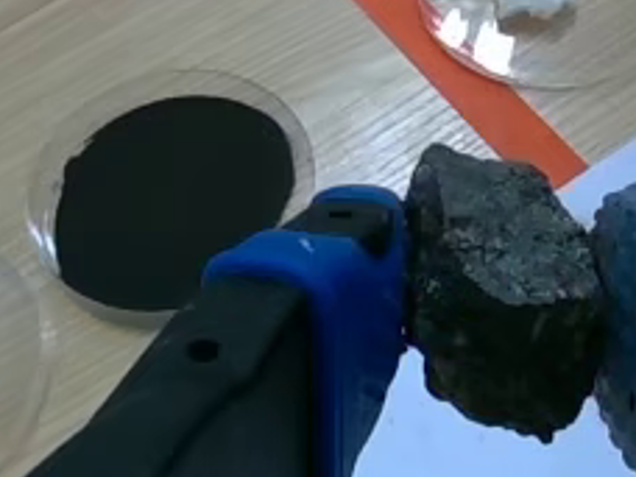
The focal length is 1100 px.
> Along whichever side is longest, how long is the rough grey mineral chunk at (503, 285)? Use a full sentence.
The object referred to as the rough grey mineral chunk at (503, 285) is roughly 3.7 centimetres long.
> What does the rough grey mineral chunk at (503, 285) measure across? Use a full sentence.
To grasp the rough grey mineral chunk at (503, 285), the gripper must open about 2.5 centimetres.
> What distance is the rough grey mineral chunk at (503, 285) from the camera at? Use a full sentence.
From the viewpoint of this photo, the rough grey mineral chunk at (503, 285) is 13.7 centimetres away.
